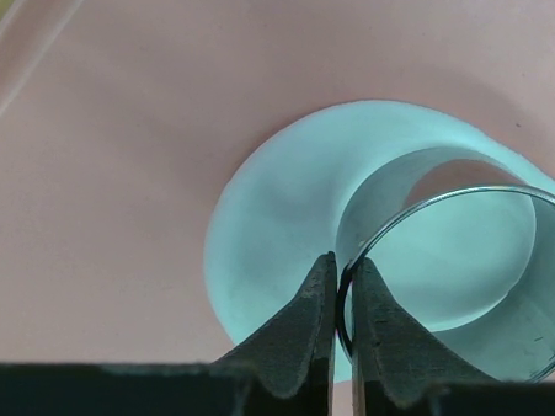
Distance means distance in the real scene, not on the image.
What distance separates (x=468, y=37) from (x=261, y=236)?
8.7 cm

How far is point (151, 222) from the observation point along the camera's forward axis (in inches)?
7.20

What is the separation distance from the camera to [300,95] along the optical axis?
0.163 meters

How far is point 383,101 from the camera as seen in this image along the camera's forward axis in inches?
6.23

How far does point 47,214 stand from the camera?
18.7 cm

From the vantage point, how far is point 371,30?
154 millimetres

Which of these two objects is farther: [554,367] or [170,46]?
[170,46]

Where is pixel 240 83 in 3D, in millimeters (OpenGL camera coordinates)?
(-11, 38, -164)

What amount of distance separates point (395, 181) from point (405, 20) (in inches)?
1.89

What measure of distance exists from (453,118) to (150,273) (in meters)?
0.113

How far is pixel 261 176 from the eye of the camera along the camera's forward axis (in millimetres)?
166

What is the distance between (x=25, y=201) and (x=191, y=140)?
60 millimetres

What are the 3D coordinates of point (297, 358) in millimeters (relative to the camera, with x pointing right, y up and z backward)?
(3, -23, -80)

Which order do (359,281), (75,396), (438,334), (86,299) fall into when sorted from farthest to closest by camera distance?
(86,299), (438,334), (359,281), (75,396)

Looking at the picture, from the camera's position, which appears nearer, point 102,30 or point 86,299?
point 102,30

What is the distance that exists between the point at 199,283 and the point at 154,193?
35 millimetres

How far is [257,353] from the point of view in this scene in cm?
8.3

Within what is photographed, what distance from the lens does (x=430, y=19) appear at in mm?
150

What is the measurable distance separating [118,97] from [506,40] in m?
0.118

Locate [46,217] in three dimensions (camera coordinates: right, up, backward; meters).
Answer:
(-0.076, -0.003, -0.187)

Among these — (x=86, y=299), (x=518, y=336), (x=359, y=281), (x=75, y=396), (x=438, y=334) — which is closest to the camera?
(x=75, y=396)

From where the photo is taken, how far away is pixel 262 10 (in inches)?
6.14

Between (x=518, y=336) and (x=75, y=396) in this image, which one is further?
(x=518, y=336)
